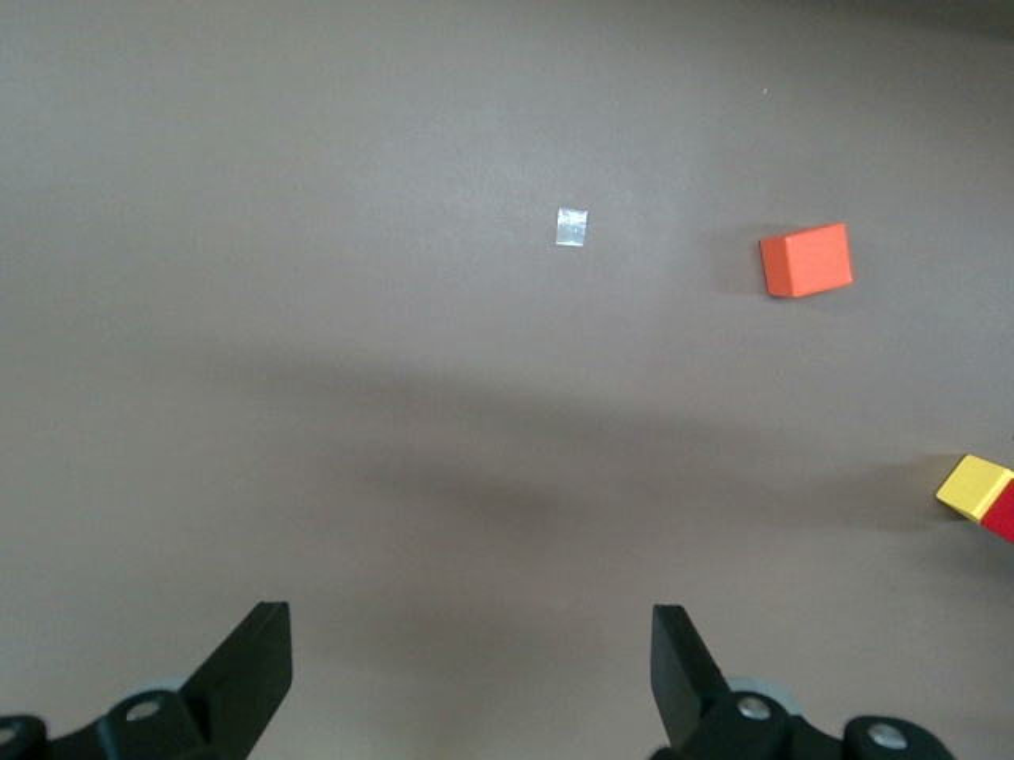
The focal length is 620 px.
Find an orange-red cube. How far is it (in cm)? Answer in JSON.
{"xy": [808, 262], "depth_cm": 48.4}
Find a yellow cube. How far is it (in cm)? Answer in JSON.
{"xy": [976, 482], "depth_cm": 54.4}
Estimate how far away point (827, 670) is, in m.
0.603
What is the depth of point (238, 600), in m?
0.570
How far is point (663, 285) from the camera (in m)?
0.532
